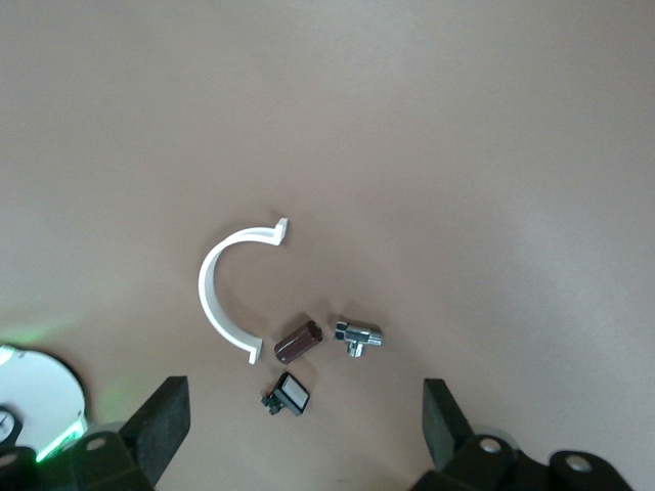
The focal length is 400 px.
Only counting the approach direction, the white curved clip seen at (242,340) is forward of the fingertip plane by 34.9cm.
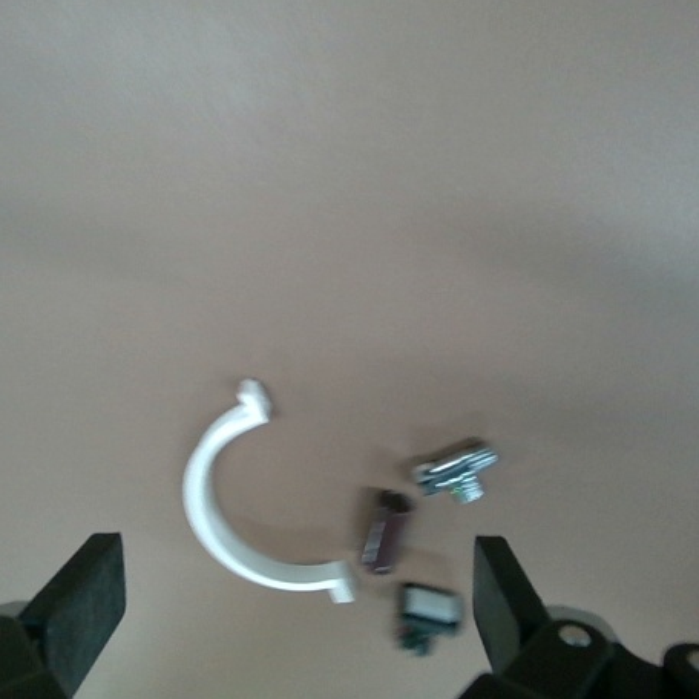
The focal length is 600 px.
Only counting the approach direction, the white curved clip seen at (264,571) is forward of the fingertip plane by 31.4cm.
